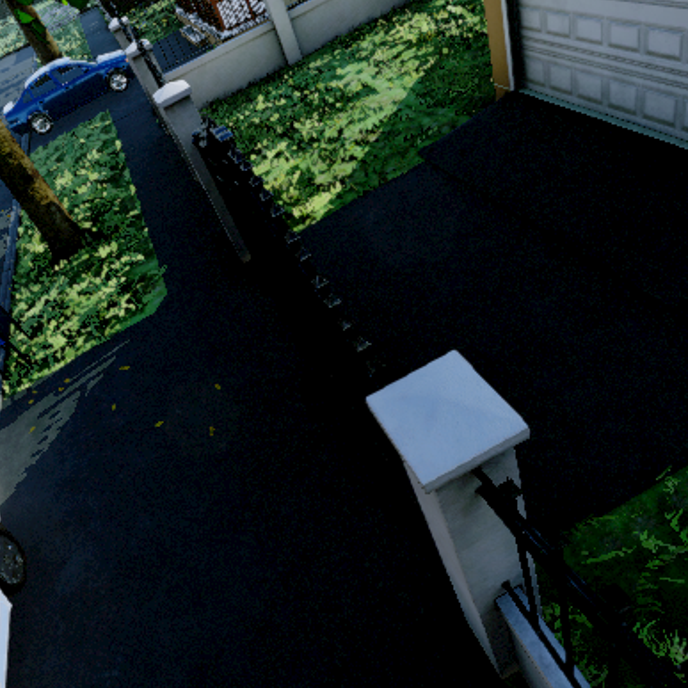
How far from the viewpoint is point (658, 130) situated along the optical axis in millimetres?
6381

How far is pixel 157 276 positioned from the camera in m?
8.43

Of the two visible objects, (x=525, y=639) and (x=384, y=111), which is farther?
(x=384, y=111)

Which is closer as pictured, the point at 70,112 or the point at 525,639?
the point at 525,639

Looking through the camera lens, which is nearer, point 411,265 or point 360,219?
point 411,265

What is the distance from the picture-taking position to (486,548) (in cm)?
263

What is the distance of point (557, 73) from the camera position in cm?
730

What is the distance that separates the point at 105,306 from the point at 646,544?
24.4 ft

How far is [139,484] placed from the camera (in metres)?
5.74

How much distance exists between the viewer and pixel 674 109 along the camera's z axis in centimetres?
606

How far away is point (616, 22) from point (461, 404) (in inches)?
230

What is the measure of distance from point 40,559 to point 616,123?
307 inches

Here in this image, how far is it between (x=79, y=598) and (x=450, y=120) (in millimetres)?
8041

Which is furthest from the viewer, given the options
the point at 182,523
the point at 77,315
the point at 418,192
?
the point at 77,315

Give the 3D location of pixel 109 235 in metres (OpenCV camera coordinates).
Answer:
(-4.32, -1.99, 10.01)

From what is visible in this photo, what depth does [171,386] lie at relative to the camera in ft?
21.8

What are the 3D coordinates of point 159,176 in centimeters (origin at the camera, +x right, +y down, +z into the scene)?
(-383, -343, 1130)

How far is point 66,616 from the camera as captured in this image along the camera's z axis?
4.96 metres

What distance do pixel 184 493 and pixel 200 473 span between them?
0.79 ft

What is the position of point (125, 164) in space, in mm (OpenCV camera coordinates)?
(-5021, -4099, 12477)

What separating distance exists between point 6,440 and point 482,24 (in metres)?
11.0

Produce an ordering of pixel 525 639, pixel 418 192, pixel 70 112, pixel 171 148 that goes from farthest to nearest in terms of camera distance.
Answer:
pixel 70 112 → pixel 171 148 → pixel 418 192 → pixel 525 639

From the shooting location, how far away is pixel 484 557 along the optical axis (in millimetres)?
2671
